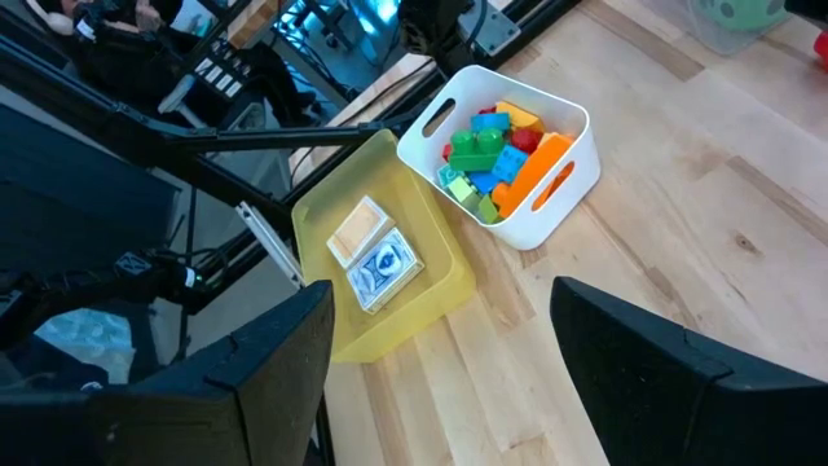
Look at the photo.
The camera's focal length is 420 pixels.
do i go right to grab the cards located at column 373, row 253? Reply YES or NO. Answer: NO
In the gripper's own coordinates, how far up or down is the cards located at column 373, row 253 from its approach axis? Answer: down: 160 mm
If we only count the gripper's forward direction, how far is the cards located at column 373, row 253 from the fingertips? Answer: 395 mm
